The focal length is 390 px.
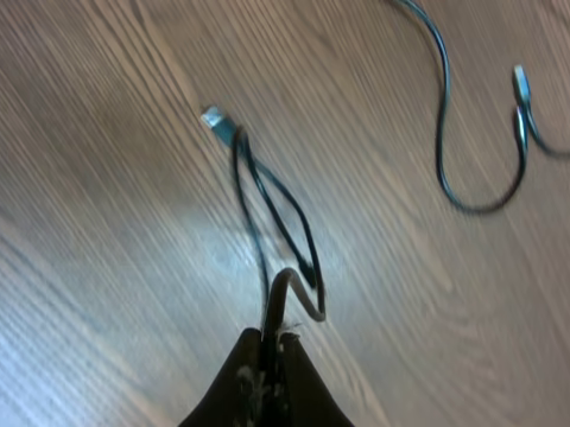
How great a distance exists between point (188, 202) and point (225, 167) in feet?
0.134

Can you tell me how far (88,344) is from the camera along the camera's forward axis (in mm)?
300

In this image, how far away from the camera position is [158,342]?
0.314m

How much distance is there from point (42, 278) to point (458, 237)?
0.369 metres

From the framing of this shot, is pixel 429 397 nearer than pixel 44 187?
No

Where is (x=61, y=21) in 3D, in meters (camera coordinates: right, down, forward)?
(-0.162, -0.139, 0.272)

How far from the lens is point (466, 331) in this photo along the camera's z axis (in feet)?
1.301

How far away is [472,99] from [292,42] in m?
0.182

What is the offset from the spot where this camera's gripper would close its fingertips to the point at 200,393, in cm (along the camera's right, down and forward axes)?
(-7.0, 12.1, 23.3)

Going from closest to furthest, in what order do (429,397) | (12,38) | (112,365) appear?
(12,38) < (112,365) < (429,397)

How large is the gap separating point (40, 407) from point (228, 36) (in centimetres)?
32.8

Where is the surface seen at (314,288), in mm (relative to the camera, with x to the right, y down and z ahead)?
(26, 67, 346)

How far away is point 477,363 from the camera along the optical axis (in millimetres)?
405

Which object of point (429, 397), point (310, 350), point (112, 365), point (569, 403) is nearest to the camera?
point (112, 365)

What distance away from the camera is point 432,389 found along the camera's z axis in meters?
0.393

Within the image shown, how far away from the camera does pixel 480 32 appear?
36.5 cm

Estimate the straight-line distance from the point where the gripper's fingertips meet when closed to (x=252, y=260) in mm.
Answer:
235

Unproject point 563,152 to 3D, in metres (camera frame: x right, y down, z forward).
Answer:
(0.291, -0.064, 0.407)

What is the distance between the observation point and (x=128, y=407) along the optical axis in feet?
1.027

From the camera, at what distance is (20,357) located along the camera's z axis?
287 mm

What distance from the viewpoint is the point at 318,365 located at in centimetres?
35.5

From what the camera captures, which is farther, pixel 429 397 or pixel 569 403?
pixel 569 403

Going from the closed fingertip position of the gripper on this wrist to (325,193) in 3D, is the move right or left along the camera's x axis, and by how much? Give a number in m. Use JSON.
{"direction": "right", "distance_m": 0.039}

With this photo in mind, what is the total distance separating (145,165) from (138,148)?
1.4cm

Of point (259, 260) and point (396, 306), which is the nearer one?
point (259, 260)

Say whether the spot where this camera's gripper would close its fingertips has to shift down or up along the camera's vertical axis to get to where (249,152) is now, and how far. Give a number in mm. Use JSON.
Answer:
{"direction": "up", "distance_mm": 84}

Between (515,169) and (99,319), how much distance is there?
1.349 ft
